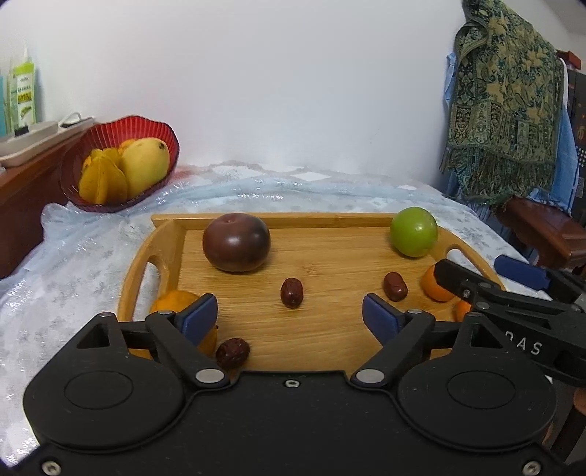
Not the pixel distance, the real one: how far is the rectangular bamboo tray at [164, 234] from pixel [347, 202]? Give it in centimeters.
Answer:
Approximately 29.7 cm.
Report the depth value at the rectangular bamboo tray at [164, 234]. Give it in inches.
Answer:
Approximately 10.3 in.
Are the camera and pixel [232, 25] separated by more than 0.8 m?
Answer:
Nope.
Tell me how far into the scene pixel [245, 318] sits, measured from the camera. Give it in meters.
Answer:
Approximately 0.213 m.
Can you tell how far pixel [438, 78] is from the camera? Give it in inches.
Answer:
Approximately 23.3 in.
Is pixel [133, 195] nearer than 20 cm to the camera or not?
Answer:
Nope.
